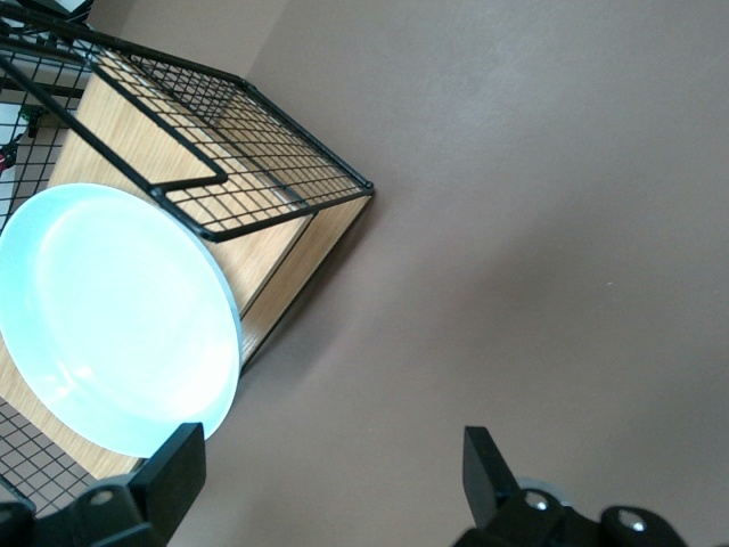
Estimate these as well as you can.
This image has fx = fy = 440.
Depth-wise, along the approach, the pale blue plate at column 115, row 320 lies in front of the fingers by 14 cm.
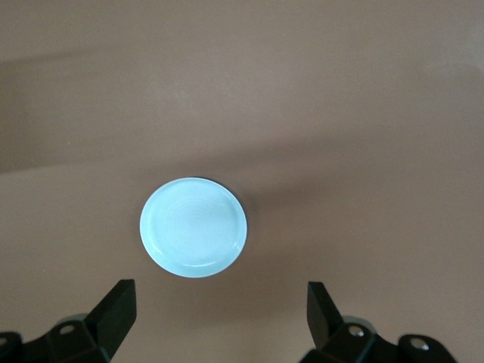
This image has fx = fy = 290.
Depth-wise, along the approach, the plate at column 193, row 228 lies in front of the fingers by 36 cm.
